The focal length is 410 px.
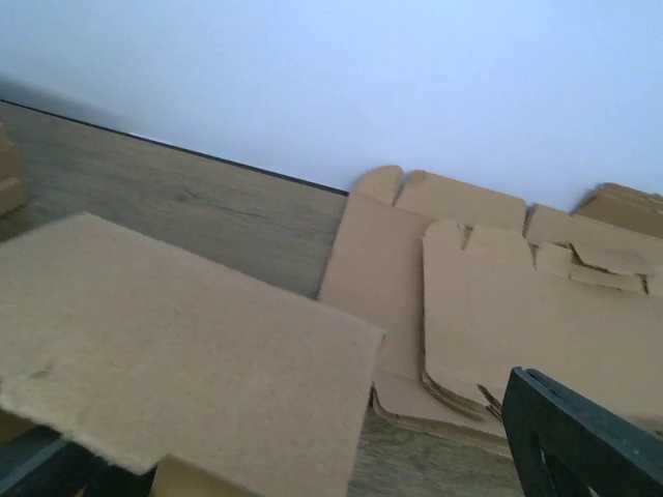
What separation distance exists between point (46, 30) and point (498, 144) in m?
0.583

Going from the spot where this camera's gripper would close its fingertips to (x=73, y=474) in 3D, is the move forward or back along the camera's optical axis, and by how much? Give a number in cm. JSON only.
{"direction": "back", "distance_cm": 3.2}

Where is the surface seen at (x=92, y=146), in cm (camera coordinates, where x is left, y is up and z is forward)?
(30.3, 13.0, 51.2)

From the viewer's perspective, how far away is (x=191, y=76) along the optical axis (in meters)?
0.507

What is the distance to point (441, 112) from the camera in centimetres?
49.1

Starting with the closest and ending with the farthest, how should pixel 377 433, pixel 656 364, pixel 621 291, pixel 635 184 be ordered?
pixel 377 433, pixel 656 364, pixel 621 291, pixel 635 184

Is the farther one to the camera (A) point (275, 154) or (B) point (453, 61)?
(A) point (275, 154)

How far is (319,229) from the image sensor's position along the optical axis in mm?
489

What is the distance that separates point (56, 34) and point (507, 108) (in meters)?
0.561

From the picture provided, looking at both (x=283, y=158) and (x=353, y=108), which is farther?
(x=283, y=158)

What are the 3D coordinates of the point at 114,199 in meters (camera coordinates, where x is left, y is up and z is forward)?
(0.242, 0.055, 0.452)

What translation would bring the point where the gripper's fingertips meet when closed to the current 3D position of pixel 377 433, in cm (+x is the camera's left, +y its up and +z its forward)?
(-3.7, -11.4, 22.8)

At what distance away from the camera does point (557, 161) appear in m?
0.510

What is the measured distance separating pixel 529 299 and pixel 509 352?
0.086m

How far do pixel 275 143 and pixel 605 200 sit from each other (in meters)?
0.444

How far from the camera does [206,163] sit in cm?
53.9

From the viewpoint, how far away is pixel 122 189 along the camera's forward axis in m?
0.465

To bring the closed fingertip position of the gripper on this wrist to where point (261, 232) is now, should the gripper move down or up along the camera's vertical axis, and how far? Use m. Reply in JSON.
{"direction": "up", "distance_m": 0.053}

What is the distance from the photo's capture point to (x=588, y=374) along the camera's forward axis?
38.7cm

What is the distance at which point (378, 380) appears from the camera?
13.36 inches

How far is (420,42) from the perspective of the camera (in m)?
0.442

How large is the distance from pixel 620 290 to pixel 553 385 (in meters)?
0.501

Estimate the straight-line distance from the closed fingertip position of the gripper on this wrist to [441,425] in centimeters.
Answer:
24.4

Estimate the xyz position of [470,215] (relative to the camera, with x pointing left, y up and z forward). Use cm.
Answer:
(-18.6, 4.3, 53.1)

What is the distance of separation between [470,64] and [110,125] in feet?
1.608

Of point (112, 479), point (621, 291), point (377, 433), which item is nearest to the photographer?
point (112, 479)

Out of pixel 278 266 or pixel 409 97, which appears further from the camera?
pixel 409 97
